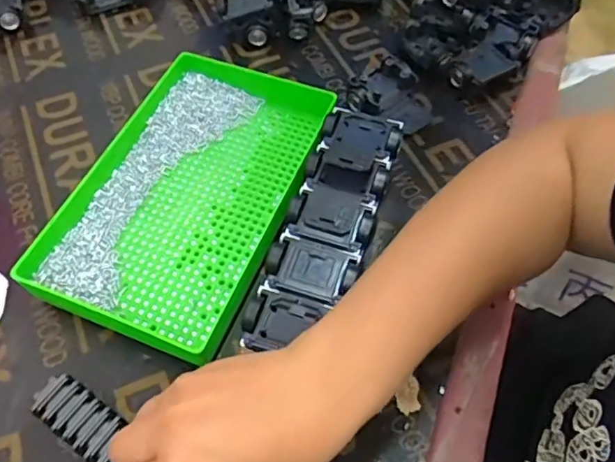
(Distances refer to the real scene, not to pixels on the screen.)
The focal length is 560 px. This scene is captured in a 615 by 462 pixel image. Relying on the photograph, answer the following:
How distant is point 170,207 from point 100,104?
0.492 ft

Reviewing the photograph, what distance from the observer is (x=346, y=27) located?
0.573 metres

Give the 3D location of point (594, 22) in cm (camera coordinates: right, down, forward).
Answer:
(42.0, -30.5, 82.8)

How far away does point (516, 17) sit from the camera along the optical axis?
0.552m

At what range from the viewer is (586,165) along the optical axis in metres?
0.323

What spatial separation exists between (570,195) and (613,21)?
656 millimetres

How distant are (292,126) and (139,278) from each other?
7.21 inches

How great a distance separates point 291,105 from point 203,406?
11.75 inches

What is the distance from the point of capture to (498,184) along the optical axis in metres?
0.318

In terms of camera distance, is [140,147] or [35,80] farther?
[35,80]

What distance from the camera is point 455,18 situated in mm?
544

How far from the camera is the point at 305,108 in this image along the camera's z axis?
0.481 m

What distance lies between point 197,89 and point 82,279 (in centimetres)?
19.6

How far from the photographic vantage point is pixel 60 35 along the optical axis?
557 mm

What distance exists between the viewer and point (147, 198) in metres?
0.434

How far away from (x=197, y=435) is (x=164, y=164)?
259mm

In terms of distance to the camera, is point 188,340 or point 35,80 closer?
point 188,340

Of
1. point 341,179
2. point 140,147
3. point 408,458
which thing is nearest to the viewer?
point 408,458

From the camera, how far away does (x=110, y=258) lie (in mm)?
404

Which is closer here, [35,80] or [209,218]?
[209,218]

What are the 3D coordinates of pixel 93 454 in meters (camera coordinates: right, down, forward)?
(-0.126, 0.131, 0.322)

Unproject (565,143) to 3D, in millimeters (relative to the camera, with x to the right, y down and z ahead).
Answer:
(150, -51, 328)

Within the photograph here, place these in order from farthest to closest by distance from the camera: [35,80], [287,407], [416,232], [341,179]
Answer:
[35,80] → [341,179] → [416,232] → [287,407]
